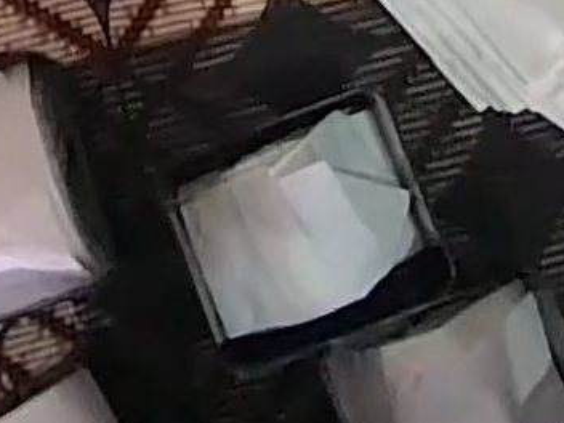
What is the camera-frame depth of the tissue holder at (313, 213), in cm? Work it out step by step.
Opposite edges: (194, 288), (423, 193)
Physical size across the line of sight ≈ 13.8 cm
Apparent size = √((423 - 194)² + (288 - 193)²) = 248 px
Focal length ≈ 1020 px
Distance from the camera = focal length × physical size / apparent size = 1020 × 13.8 / 248 = 56.8 cm
